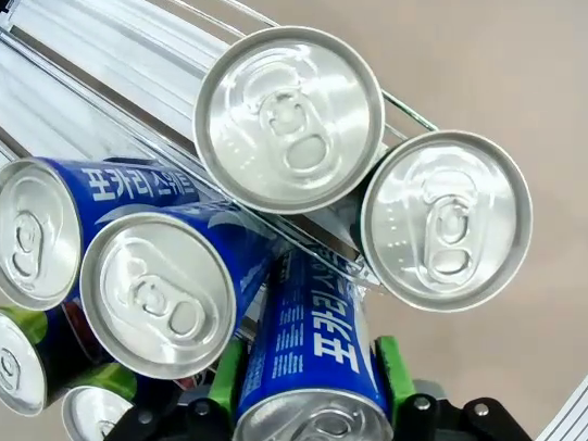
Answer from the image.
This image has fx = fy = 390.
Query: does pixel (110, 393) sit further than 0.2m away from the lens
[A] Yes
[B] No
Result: B
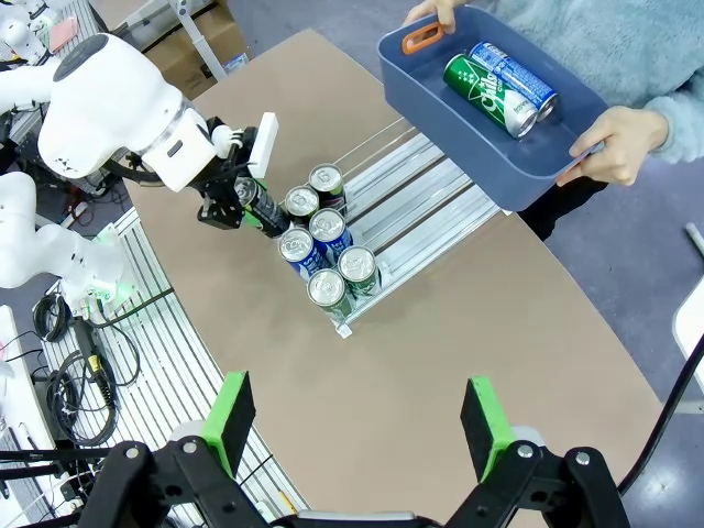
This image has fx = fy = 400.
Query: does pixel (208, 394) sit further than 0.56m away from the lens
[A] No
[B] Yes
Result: B
